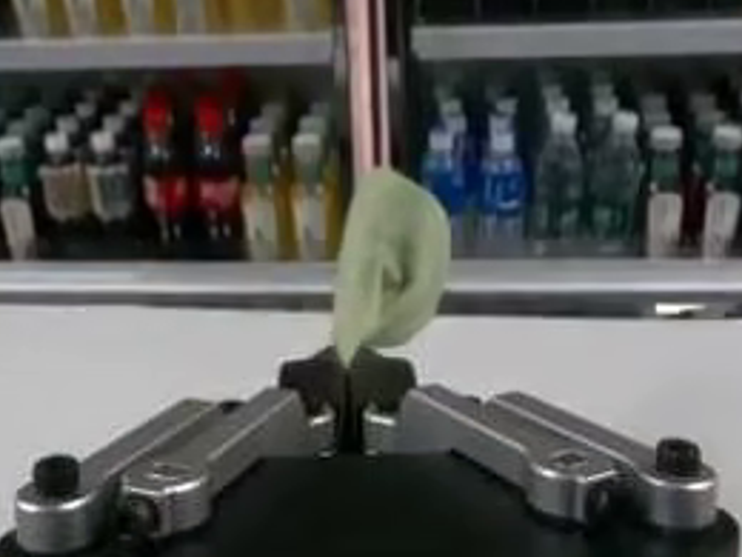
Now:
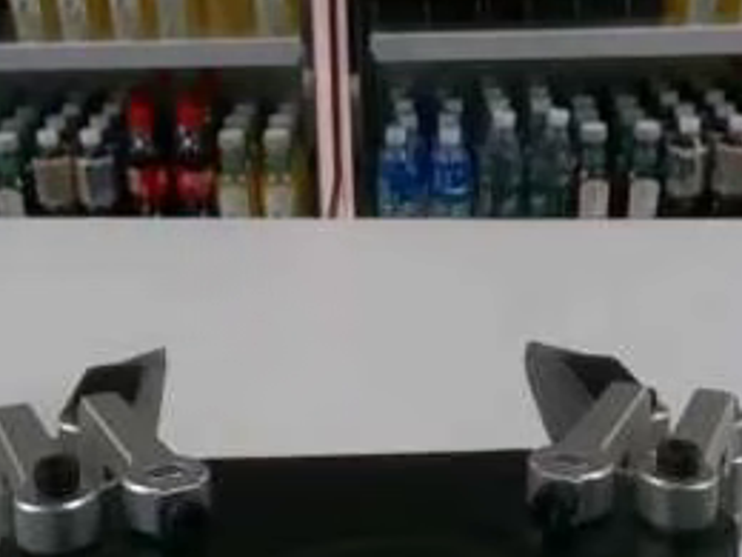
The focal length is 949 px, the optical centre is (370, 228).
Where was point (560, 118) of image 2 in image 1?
[627, 123]
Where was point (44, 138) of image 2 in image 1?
[53, 144]
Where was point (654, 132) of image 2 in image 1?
[736, 140]
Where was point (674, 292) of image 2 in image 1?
out of view
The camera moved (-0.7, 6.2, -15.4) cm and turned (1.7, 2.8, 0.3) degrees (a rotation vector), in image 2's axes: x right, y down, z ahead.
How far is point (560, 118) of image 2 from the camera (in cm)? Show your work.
Match in image 1: (627, 123)
Lens distortion: small
With the camera's turn undone = (627, 123) rotated by (-1.7, -2.8, -0.3) degrees = (577, 151)
Shift in y = 151 - 118 = 33 px
Pixels from centre = 151 - 228 = -77 px
Depth = (focal length * move down - pixels from centre * move ahead) / shift = (949 * 6.2 - (-77) * (-15.4)) / 33 = (5883.8 - 1185.8) / 33 = 4698 / 33 = 142.4 cm
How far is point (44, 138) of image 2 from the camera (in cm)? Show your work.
Match in image 1: (53, 144)
Lens distortion: small
With the camera's turn undone = (53, 144) rotated by (-1.7, -2.8, -0.3) degrees = (1, 173)
Shift in x = 1 - 44 = -43 px
Pixels from centre = 1 - 370 = -369 px
Depth = (focal length * move right - pixels from centre * move ahead) / shift = (949 * (-0.7) - (-369) * (-15.4)) / (-43) = (-664.3 - 5682.6) / (-43) = -6346.9 / (-43) = 147.6 cm
